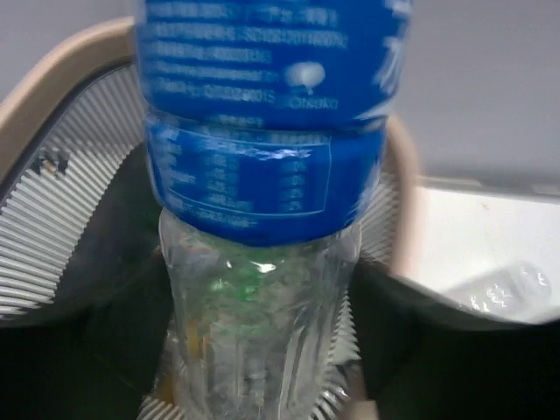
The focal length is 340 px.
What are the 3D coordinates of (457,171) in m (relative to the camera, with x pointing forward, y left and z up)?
(0.570, -0.307, 0.069)

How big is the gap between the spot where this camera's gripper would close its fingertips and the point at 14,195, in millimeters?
175

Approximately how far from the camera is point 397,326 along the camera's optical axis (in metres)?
0.08

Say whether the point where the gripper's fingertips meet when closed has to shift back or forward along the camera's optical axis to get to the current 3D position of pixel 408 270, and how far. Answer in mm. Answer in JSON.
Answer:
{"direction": "forward", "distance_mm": 38}

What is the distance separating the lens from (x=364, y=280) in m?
0.11

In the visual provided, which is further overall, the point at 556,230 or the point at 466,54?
the point at 556,230

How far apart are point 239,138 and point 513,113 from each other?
0.47 m

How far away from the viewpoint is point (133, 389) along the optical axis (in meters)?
0.10

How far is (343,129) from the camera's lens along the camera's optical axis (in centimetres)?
9.9

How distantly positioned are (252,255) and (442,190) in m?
0.54

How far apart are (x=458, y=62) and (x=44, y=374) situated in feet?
1.40

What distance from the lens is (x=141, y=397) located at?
108mm

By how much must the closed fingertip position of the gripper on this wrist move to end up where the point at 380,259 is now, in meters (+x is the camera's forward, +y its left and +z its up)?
(0.061, -0.071, -0.011)

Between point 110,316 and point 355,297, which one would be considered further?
point 355,297

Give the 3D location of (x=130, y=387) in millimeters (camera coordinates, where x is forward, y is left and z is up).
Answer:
(100, 42, -51)

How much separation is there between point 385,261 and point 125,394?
154 millimetres

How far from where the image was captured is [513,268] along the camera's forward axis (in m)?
0.52

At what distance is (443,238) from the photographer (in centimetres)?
53.2

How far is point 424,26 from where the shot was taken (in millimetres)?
322

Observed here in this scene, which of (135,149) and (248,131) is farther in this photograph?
(135,149)

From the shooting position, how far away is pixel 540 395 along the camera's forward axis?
4.3 cm

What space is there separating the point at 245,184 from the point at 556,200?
68.0cm

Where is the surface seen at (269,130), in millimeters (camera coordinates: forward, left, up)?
(93, 1, 22)

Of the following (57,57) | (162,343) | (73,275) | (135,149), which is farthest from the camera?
(135,149)

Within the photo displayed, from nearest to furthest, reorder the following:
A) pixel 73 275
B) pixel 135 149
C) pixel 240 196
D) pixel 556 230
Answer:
1. pixel 240 196
2. pixel 73 275
3. pixel 135 149
4. pixel 556 230

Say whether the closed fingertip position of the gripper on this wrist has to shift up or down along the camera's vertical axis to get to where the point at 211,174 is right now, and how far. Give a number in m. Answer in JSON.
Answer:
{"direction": "up", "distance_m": 0.028}

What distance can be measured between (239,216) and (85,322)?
47 millimetres
